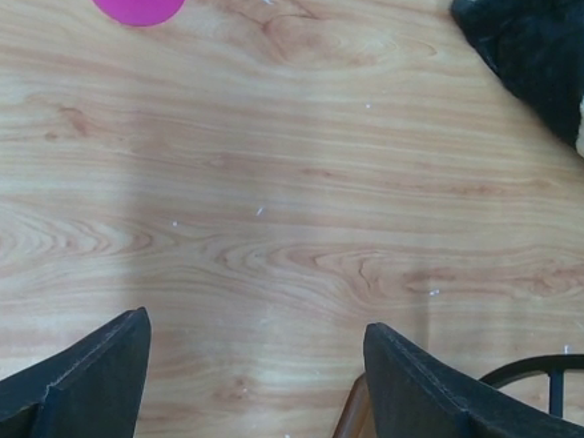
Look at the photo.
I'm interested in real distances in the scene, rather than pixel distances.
Question: How far is the spot at 157,51 to the spot at 323,308? Answer in a sentence.
Answer: The distance of the spot at 157,51 from the spot at 323,308 is about 22.9 centimeters.

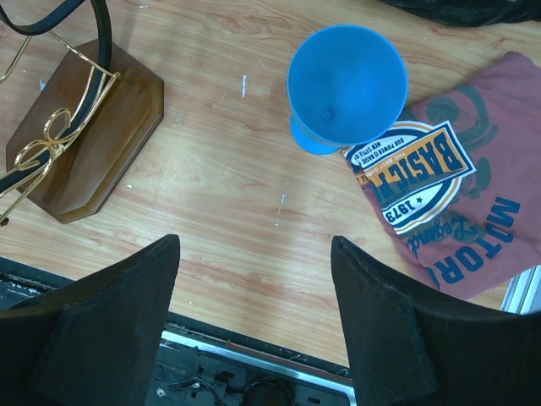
Question: How far is the spot at 507,88 to the spot at 189,134? Answer in a sentence.
Answer: The distance of the spot at 507,88 from the spot at 189,134 is about 35.9 centimeters.

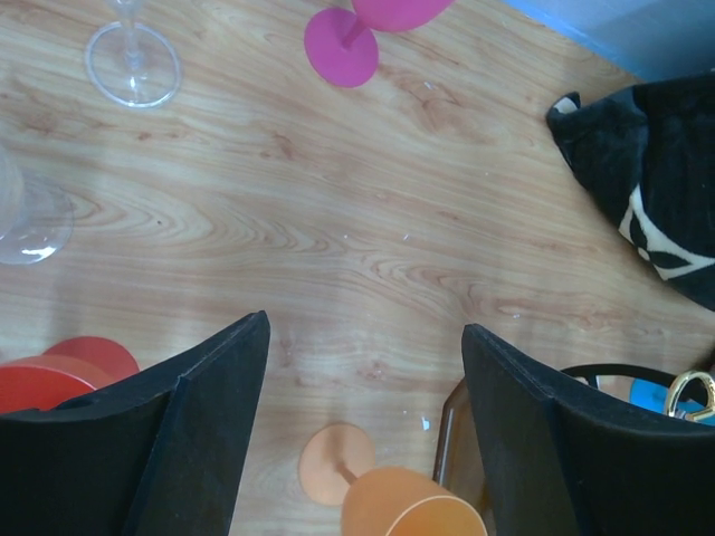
Question: How far is the spot at 99,336 to the spot at 181,211? Answer in a sentence.
Answer: The distance of the spot at 99,336 from the spot at 181,211 is about 11.5 centimeters.

